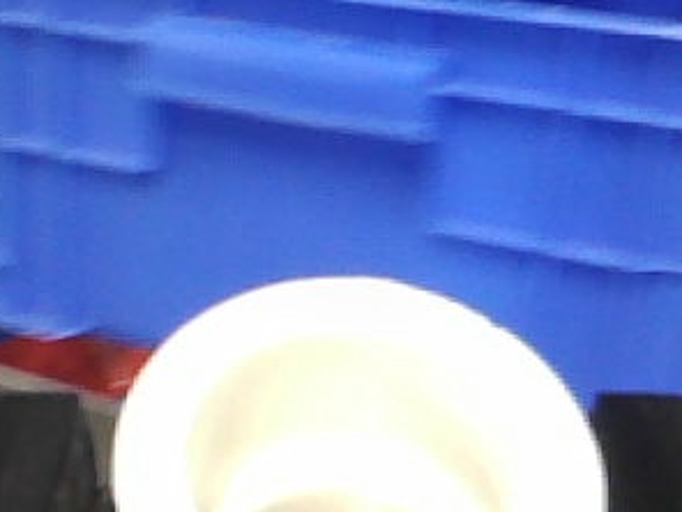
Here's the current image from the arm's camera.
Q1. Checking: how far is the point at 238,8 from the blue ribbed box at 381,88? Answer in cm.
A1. 5.7

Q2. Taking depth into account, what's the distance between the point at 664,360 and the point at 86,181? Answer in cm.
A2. 22.7

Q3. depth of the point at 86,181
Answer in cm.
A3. 44.6

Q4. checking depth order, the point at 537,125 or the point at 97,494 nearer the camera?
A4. point at 97,494

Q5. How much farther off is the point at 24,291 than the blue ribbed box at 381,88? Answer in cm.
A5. 12.3

